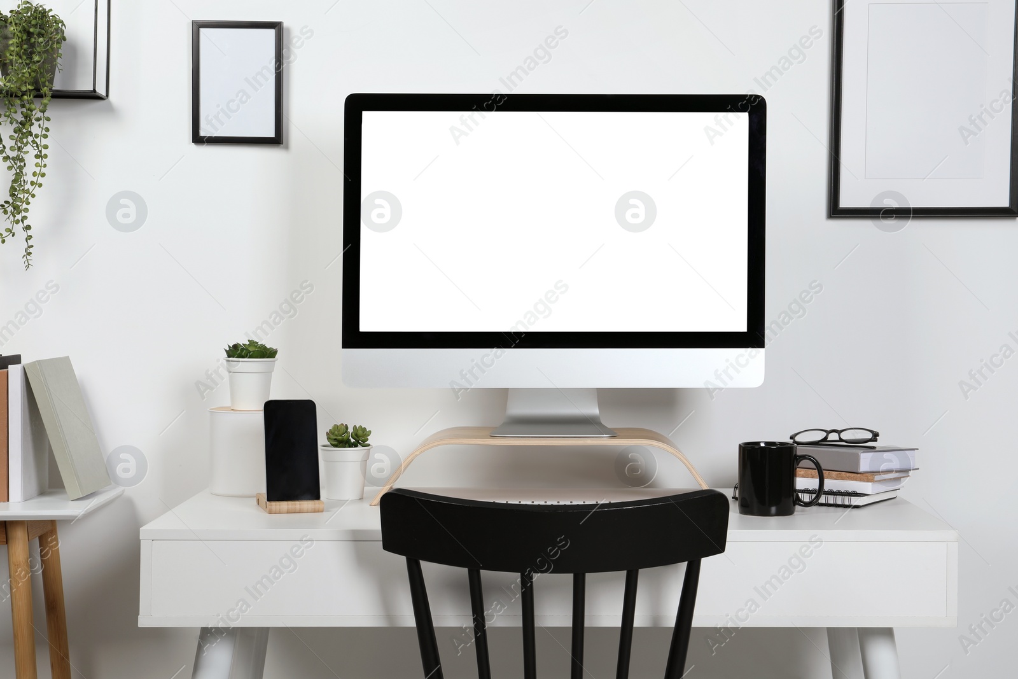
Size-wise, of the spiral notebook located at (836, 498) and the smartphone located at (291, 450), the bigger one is the spiral notebook.
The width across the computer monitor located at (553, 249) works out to 0.63 m.
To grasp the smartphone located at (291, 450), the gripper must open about 0.08 m.
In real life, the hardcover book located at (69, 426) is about 0.22 m long.
